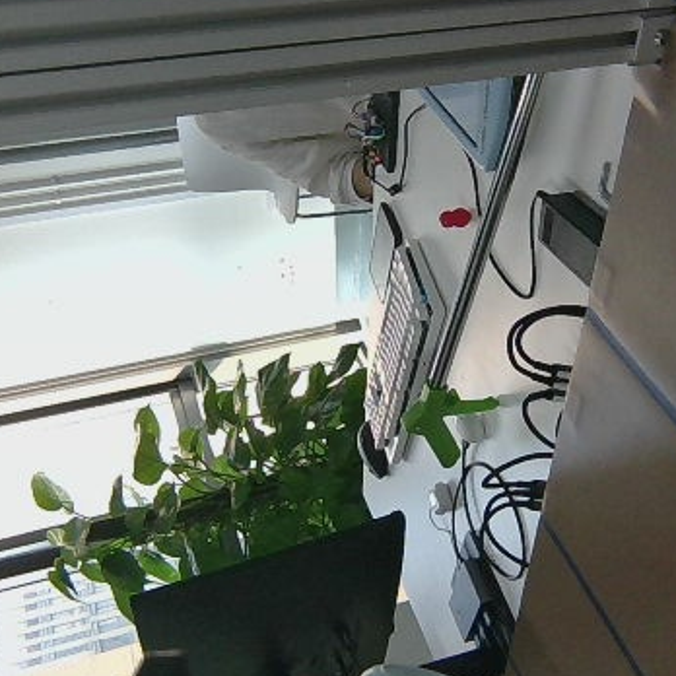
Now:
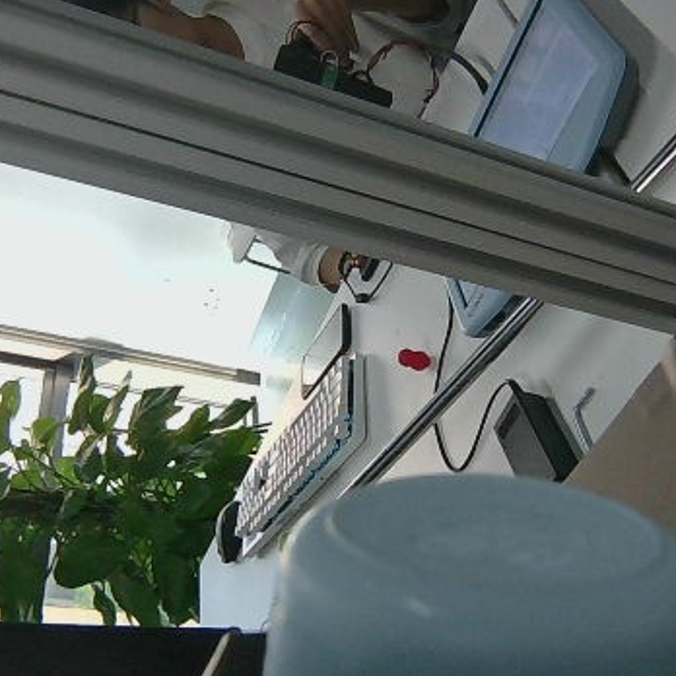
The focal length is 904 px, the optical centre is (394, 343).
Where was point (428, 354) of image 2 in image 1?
[466, 209]
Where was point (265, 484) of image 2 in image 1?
[382, 393]
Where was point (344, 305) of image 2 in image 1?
[383, 204]
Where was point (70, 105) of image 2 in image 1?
[25, 66]
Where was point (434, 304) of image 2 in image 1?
[454, 161]
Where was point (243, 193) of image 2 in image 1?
[194, 84]
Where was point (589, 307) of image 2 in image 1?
[536, 66]
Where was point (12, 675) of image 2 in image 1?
[226, 616]
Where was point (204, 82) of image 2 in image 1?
[119, 1]
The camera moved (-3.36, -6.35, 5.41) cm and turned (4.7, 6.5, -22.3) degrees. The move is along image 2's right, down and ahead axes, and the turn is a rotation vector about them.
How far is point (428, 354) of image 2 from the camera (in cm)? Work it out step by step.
Same point in image 1: (466, 209)
Lens distortion: small
Corrected for the turn = (466, 209) rotated by (-4.7, -6.5, 22.3) degrees = (396, 300)
Parallax in y = 300 - 354 = -54 px
Pixels from centre = 300 - 343 = -43 px
Depth = (focal length * move down - pixels from centre * move ahead) / parallax = (904 * (-6.35) - (-43) * 5.41) / (-54) = (-5740.4 - (-232.63)) / (-54) = -5507.77 / (-54) = 102.0 cm
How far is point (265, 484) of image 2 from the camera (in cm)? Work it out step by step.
Same point in image 1: (382, 393)
Lens distortion: small
Corrected for the turn = (382, 393) rotated by (-4.7, -6.5, 22.3) degrees = (248, 438)
Parallax in y = 438 - 484 = -46 px
Pixels from centre = 438 - 343 = 95 px
Depth = (focal length * move down - pixels from centre * move ahead) / parallax = (904 * (-6.35) - 95 * 5.41) / (-46) = (-5740.4 - 513.95) / (-46) = -6254.35 / (-46) = 136.0 cm
